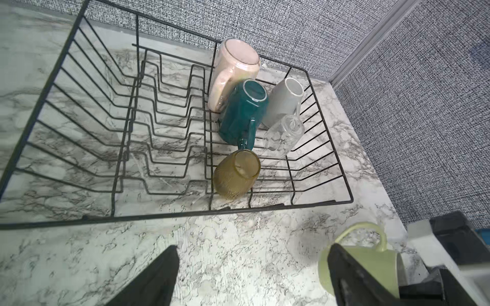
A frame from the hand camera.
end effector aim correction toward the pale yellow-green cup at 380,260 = right 0.17m, down 0.13m
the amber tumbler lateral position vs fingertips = left 0.02m
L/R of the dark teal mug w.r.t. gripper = left
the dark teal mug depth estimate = 0.31m
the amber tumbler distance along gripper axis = 0.16m
